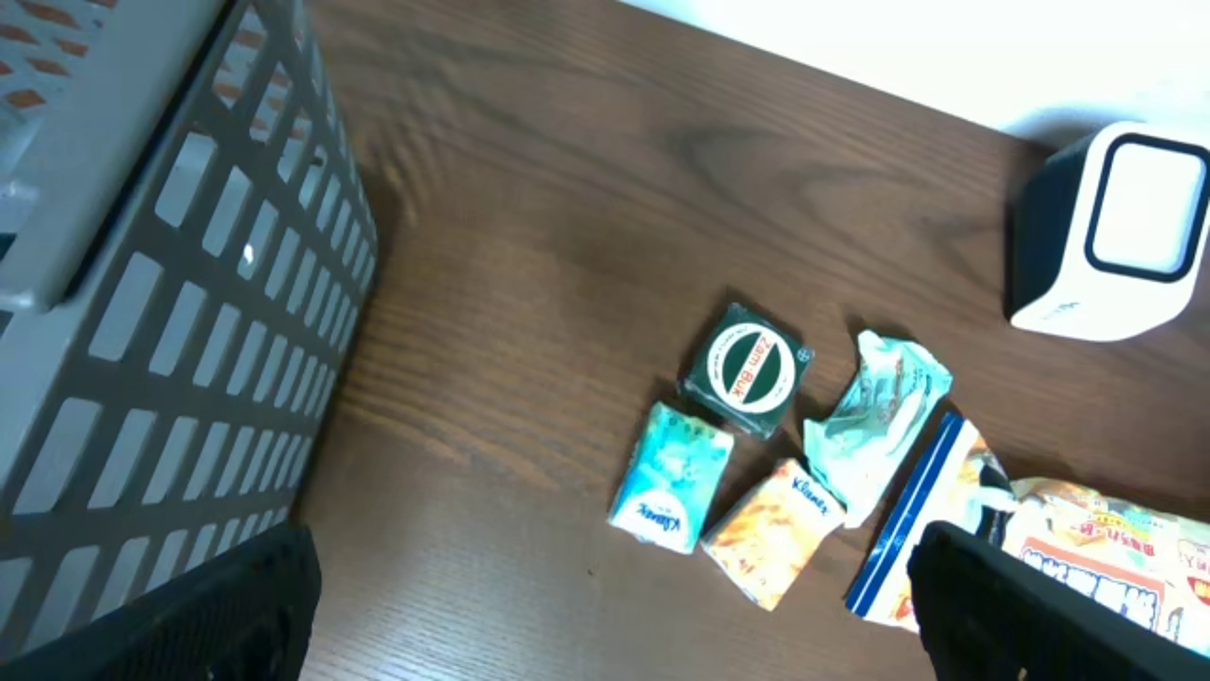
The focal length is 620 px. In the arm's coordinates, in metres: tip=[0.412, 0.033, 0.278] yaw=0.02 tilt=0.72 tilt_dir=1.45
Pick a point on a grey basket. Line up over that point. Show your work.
Grey basket: pixel (191, 233)
Spot straight below the gripper: (547, 517)
Offset right in the picture ≈ -0.104 m
Offset up in the picture ≈ 0.076 m
Picture right, in the arm's axes = (cos(yaw), sin(yaw)) = (cos(0.02), sin(0.02)) = (1.000, 0.020)
Picture up, in the arm's axes = (-sin(yaw), cos(yaw)) = (-0.020, 1.000)
Move = offset right · picture right + offset up · picture up = -0.104 · (1.000, 0.020) + 0.076 · (-0.020, 1.000) = (-0.106, 0.074) m
Goal = tip + move = (0.412, 0.033) + (-0.106, 0.074) = (0.306, 0.107) m
Length of the move = √((-0.106)² + 0.074²) = 0.129 m
Already lined up (within 0.02 m)? 0.129 ≥ 0.02, so no
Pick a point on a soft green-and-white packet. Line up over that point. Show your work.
Soft green-and-white packet: pixel (855, 445)
Spot straight below the gripper: (547, 517)
Offset right in the picture ≈ 0.179 m
Offset up in the picture ≈ 0.043 m
Picture right, in the arm's axes = (cos(yaw), sin(yaw)) = (cos(0.02), sin(0.02)) = (1.000, 0.020)
Picture up, in the arm's axes = (-sin(yaw), cos(yaw)) = (-0.020, 1.000)
Move = offset right · picture right + offset up · picture up = 0.179 · (1.000, 0.020) + 0.043 · (-0.020, 1.000) = (0.178, 0.047) m
Goal = tip + move = (0.412, 0.033) + (0.178, 0.047) = (0.590, 0.080) m
Length of the move = √(0.178² + 0.047²) = 0.184 m
Already lined up (within 0.02 m)? 0.184 ≥ 0.02, so no
